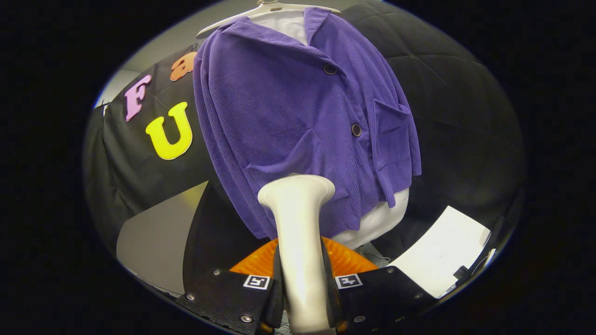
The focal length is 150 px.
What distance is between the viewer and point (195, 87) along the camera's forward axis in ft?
0.59

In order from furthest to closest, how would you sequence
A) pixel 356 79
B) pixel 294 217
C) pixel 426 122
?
pixel 426 122, pixel 356 79, pixel 294 217

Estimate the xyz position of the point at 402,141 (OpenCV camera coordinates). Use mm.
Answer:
(211, -77, 262)

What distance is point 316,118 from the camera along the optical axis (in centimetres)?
22.3

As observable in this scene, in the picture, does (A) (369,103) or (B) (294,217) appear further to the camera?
(A) (369,103)

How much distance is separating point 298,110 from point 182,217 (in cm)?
27.8

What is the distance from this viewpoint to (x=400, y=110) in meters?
0.20

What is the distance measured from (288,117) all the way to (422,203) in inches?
35.55

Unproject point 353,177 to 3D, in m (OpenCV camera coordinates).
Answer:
(0.086, 0.007, 0.244)

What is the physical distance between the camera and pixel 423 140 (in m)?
0.55

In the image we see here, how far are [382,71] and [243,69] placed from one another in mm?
263

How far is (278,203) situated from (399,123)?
0.833 feet

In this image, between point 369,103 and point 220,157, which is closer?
point 369,103

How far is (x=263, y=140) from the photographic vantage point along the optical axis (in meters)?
0.22

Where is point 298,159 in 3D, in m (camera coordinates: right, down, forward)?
(-0.005, -0.024, 0.230)

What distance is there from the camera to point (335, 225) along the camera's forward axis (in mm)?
294

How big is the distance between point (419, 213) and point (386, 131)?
2.676 feet

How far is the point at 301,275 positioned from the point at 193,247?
155 millimetres

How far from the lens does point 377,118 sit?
0.22 metres

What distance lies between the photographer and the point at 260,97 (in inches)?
7.64

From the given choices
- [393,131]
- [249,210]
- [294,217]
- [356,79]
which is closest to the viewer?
[294,217]

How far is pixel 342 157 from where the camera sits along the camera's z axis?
9.38 inches

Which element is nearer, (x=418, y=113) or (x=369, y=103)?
(x=369, y=103)
